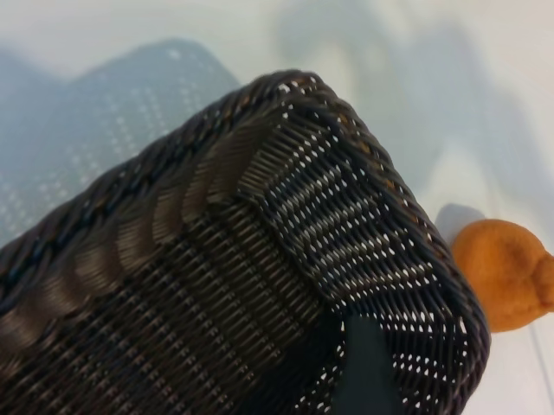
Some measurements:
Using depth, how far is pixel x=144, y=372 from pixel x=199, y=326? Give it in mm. 25mm
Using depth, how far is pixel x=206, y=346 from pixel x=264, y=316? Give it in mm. 27mm
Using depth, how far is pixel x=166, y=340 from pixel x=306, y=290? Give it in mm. 62mm
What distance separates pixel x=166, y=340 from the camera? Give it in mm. 168mm
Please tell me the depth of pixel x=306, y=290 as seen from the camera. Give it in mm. 195mm
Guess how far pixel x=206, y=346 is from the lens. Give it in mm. 174mm
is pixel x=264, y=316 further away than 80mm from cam yes
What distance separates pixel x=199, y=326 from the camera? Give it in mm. 173mm
